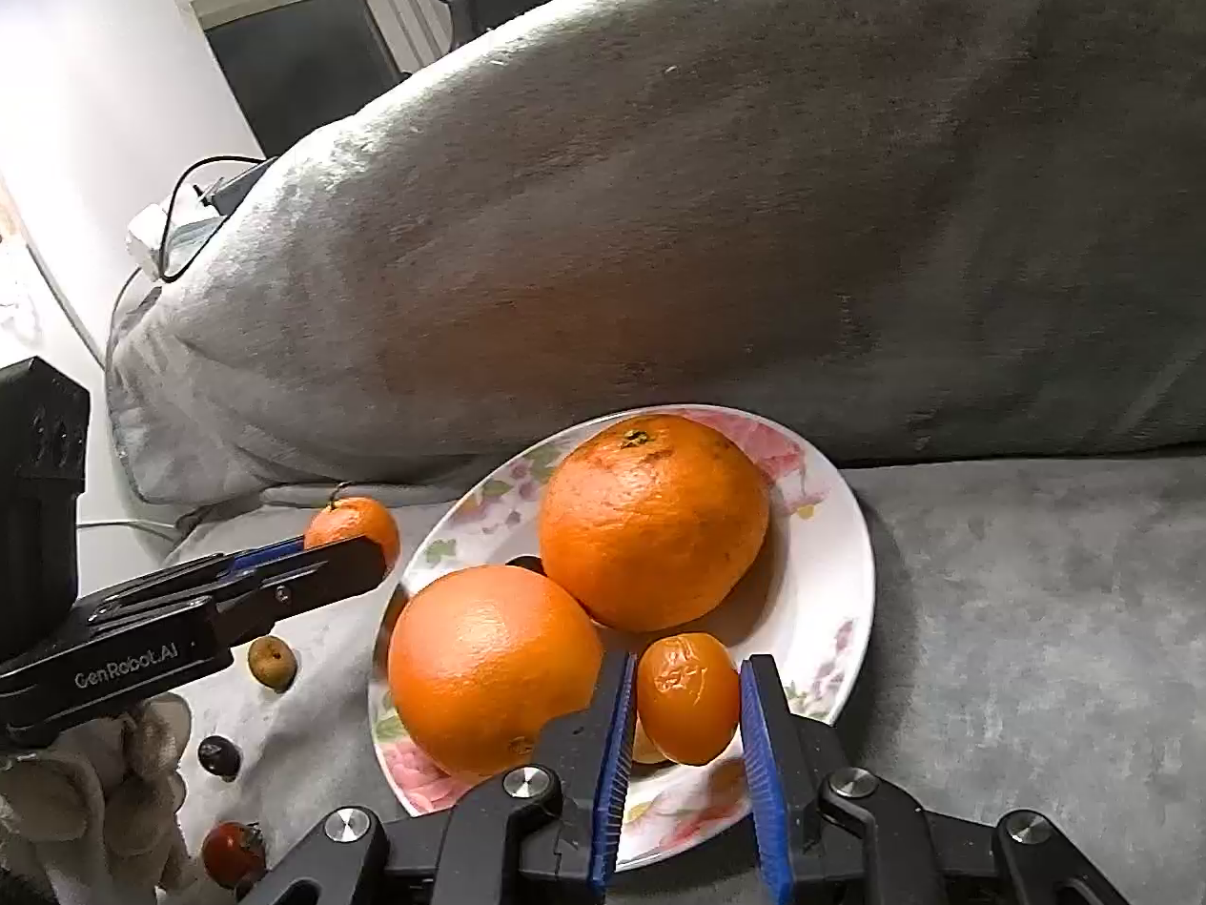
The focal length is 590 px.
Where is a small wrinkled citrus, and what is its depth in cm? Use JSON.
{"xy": [686, 698], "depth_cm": 11.5}
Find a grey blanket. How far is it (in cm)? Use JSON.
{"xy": [1105, 644], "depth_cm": 13.9}
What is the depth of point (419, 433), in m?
0.261
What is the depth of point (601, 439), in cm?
18.4
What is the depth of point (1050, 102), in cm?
10.4
